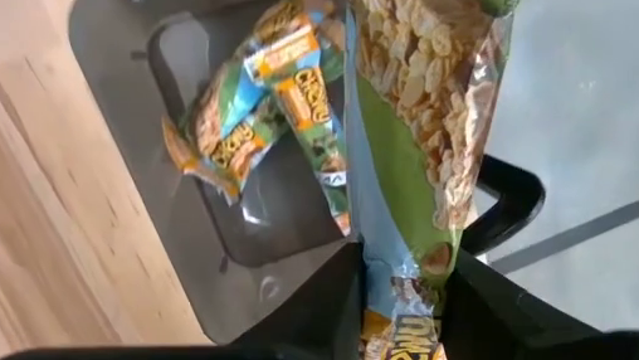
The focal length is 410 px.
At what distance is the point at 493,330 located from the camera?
0.06 meters

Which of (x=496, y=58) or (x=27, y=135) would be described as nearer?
(x=496, y=58)

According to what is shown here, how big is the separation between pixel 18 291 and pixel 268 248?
164 mm

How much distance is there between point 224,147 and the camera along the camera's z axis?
245mm

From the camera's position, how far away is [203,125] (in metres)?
0.24

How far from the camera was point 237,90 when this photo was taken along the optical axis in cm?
23.6

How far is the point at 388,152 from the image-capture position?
7.7cm

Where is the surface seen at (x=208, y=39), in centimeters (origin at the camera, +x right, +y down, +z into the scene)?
(-6.8, -8.7, 26.2)

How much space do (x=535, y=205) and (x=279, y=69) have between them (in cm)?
19.1

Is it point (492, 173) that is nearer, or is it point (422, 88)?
point (422, 88)

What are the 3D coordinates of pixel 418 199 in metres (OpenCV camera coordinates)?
(0.019, 0.004, 0.079)

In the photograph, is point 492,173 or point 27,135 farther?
point 492,173

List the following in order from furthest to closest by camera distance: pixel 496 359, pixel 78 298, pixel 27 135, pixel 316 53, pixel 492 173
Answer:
1. pixel 492 173
2. pixel 78 298
3. pixel 27 135
4. pixel 316 53
5. pixel 496 359

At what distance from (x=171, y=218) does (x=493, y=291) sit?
25.3 centimetres

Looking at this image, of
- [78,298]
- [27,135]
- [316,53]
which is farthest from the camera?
[78,298]

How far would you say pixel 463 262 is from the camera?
0.09 metres

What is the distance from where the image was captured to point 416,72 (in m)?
0.07

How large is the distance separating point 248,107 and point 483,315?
19.6cm

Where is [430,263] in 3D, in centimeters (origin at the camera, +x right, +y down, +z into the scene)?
(2.4, 1.8, 8.5)

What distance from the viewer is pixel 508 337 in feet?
0.19

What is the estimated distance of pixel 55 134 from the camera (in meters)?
0.26

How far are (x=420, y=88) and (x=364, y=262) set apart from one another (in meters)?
0.04

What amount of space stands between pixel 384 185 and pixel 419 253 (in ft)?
0.06
